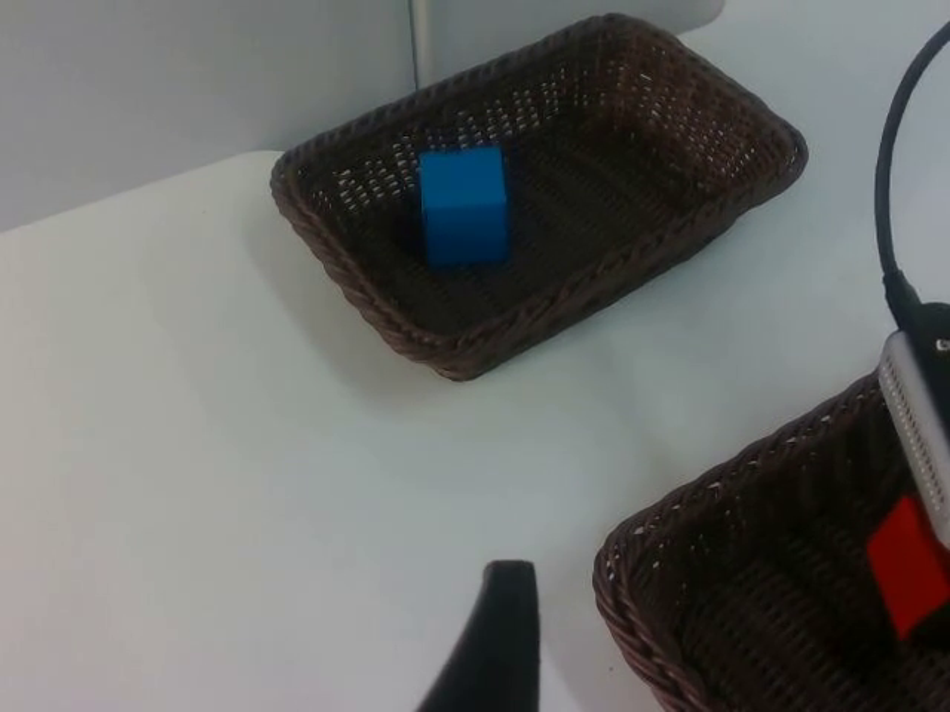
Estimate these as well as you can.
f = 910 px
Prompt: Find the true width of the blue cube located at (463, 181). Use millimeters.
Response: 48 millimeters

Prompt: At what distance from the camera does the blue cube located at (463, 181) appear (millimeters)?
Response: 540 millimeters

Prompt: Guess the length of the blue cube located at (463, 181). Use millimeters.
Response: 68 millimeters

